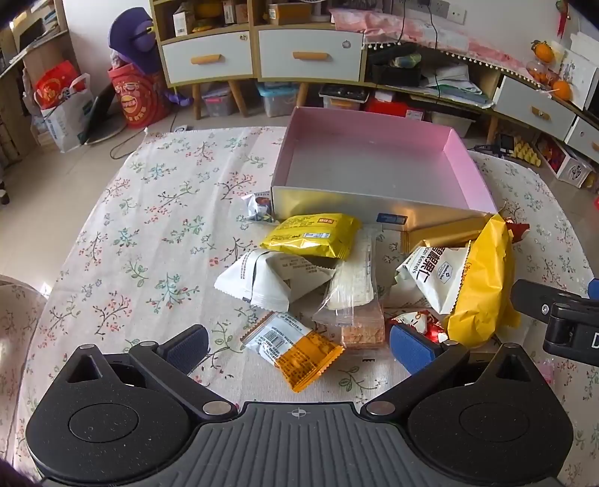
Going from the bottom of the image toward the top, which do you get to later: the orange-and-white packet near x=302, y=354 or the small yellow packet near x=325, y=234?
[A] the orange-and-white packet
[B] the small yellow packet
B
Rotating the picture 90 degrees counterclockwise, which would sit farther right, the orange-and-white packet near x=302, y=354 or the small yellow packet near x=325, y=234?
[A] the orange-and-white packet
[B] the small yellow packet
A
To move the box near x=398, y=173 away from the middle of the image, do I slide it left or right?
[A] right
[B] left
A
